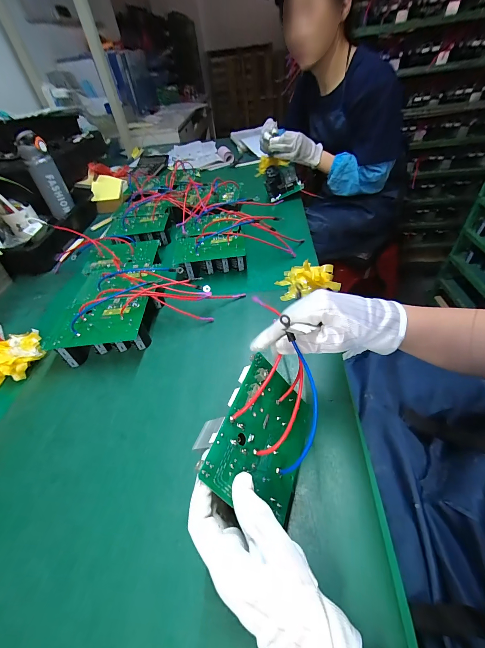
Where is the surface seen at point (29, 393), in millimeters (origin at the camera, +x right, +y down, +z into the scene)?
(-345, 113, 445)

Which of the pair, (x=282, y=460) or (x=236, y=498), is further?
(x=282, y=460)

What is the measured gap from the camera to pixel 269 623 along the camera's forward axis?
0.181 meters

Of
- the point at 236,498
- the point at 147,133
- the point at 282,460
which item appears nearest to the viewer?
the point at 236,498

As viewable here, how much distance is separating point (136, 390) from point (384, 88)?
1004 mm

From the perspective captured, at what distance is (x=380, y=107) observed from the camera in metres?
0.817

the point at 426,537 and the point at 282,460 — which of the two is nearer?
the point at 282,460

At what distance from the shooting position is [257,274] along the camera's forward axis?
607 mm

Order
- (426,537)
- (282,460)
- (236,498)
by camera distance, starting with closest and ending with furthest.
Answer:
(236,498)
(282,460)
(426,537)

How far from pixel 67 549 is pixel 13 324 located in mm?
471

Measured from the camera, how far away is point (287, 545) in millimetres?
211

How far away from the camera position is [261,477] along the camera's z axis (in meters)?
0.272

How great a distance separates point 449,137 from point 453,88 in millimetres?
163

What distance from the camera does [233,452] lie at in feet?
0.851

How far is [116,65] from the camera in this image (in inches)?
53.53

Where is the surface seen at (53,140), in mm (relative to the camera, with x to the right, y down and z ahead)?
(-655, -634, 954)

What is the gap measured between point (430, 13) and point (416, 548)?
5.355 feet

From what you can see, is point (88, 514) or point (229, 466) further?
point (88, 514)

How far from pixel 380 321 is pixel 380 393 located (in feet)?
0.701

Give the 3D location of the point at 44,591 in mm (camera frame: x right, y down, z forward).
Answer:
(-199, 269, 277)

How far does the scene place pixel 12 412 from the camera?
0.421 m

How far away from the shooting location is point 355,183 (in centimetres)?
83.9

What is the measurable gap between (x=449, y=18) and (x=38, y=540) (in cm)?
179.9
